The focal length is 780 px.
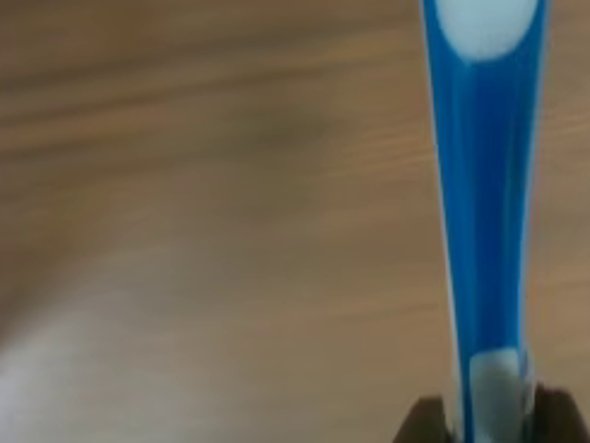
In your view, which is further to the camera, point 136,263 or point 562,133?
point 136,263

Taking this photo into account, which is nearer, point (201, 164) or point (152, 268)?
point (201, 164)

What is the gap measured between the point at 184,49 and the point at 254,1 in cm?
2.5

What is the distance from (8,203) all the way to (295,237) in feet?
0.293

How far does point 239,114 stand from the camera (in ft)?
0.744

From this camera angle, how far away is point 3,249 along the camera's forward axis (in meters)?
0.271

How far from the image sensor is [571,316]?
22.6cm

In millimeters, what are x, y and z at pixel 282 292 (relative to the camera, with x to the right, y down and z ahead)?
(-2, 21, 250)

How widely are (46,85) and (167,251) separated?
0.059 meters

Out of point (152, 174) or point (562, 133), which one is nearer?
point (562, 133)

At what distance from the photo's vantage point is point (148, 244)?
0.838 ft

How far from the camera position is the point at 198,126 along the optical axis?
232mm

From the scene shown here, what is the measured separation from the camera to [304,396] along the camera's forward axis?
26.6 centimetres

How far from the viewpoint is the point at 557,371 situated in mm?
236

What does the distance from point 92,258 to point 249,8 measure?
9.8cm

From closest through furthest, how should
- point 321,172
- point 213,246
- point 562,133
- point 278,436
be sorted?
point 562,133 → point 321,172 → point 213,246 → point 278,436

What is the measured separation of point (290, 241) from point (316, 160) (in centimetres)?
2.9

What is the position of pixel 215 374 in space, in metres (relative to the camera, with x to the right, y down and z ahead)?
(-0.024, 0.049, 0.272)

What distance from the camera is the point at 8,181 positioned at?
25.9cm

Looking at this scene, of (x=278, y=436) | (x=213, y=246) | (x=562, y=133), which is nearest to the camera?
(x=562, y=133)

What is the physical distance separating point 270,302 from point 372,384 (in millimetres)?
42

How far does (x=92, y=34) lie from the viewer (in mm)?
229

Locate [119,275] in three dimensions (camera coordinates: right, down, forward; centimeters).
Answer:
(-5.2, 1.6, 26.4)
